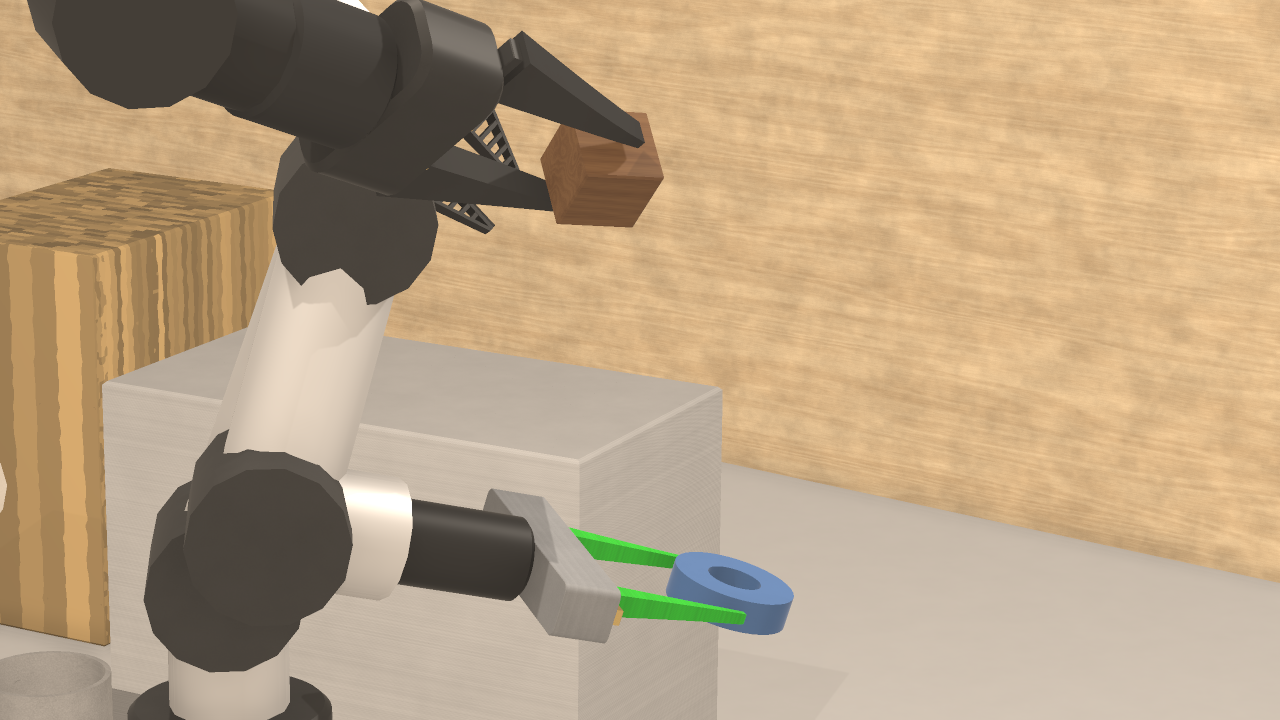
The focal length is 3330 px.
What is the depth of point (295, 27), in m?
1.511
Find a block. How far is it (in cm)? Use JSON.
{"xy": [600, 177], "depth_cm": 164.8}
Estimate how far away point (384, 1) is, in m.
5.488
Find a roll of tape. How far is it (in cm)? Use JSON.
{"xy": [732, 590], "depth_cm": 189.5}
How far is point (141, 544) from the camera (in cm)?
366.5
